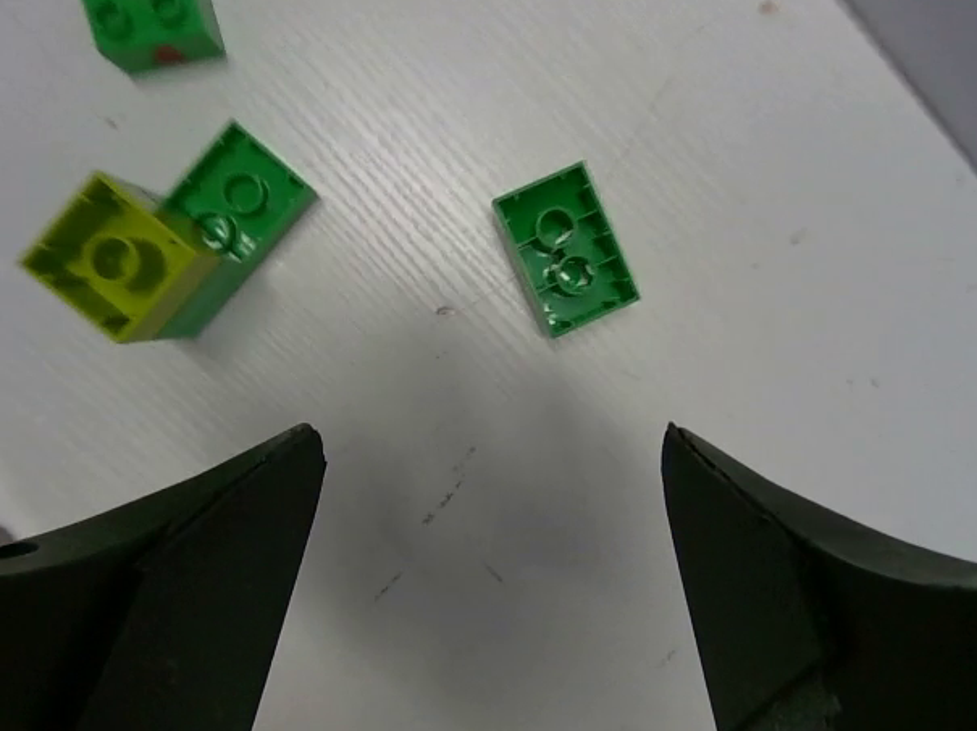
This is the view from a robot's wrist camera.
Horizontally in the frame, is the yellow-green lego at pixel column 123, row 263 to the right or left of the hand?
left
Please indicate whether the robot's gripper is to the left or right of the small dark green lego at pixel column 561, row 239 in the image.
left
